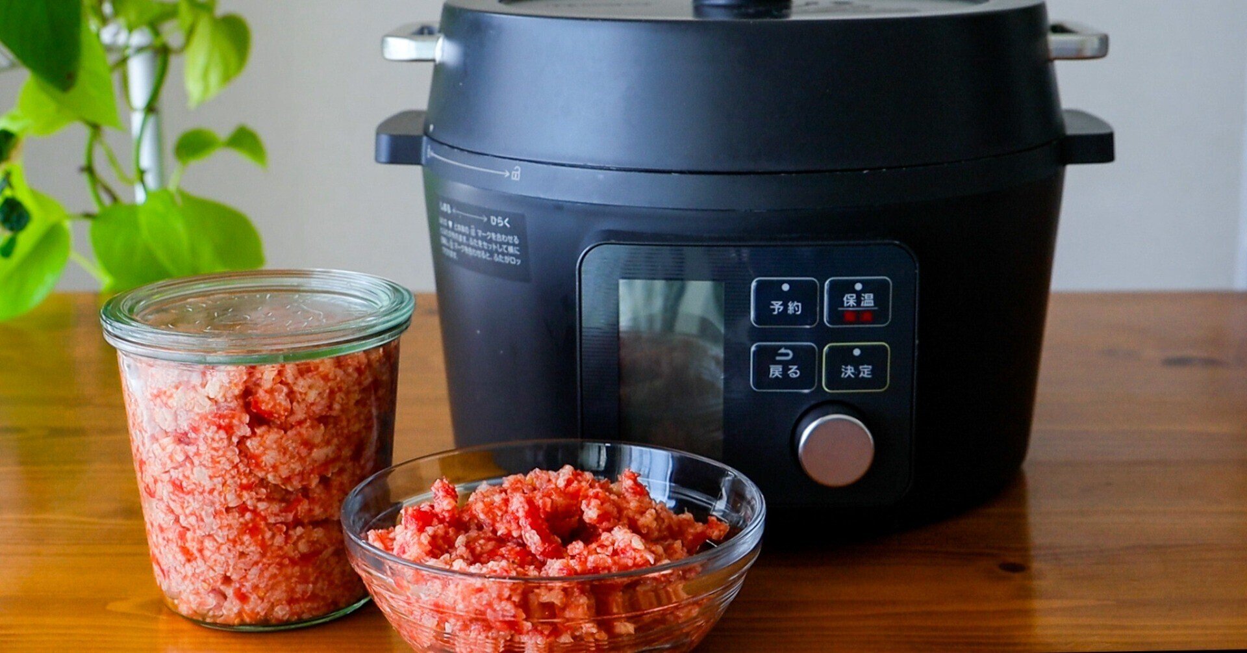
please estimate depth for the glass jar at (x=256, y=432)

67.7 cm

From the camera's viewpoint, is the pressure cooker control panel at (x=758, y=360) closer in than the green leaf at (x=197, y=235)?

yes

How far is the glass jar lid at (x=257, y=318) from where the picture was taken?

71.4 cm

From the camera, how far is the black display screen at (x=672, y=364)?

75.0 cm

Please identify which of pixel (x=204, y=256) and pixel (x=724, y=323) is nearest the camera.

pixel (x=724, y=323)

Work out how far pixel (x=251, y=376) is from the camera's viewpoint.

67.3 cm

